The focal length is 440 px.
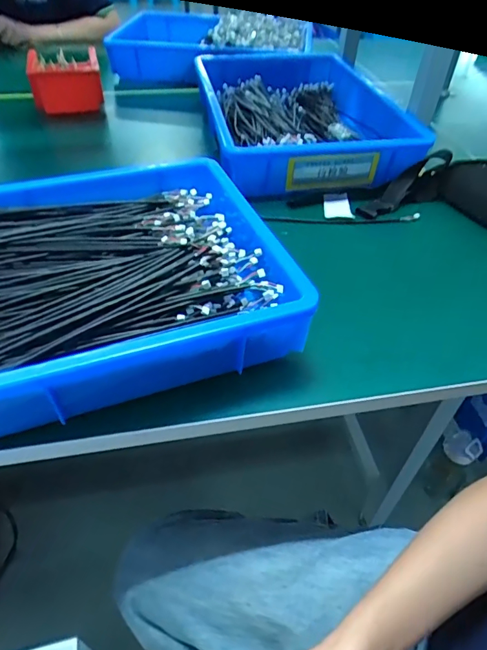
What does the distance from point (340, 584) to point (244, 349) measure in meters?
0.266

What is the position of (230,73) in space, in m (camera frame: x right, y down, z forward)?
(-0.027, -0.547, 0.965)

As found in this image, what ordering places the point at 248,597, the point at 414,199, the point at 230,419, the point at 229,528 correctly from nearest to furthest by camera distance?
the point at 230,419, the point at 248,597, the point at 229,528, the point at 414,199

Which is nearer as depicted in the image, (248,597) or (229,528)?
(248,597)

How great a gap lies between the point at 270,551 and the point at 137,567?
0.480 feet

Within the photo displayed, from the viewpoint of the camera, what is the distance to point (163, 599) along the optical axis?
455mm

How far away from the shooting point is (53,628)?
0.985m

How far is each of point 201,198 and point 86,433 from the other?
0.967 ft

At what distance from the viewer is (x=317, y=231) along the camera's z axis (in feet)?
1.924

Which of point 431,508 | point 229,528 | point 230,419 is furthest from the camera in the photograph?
point 431,508

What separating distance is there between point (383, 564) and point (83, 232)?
45.5 cm

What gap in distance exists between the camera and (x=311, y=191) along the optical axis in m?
0.631

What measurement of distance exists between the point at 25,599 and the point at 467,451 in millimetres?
1001

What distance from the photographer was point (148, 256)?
1.353 ft

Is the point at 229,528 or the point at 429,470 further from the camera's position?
the point at 429,470

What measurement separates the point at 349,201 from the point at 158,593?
537 mm

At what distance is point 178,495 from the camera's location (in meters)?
1.048

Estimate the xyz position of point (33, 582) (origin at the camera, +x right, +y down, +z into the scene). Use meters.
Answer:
(-0.459, 0.564, 0.973)

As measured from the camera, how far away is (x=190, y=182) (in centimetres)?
52.9

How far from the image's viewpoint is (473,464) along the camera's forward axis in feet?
3.113

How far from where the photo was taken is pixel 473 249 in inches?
22.26

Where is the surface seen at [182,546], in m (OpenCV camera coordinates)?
(-0.067, 0.243, 0.486)

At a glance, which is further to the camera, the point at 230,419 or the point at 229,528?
the point at 229,528
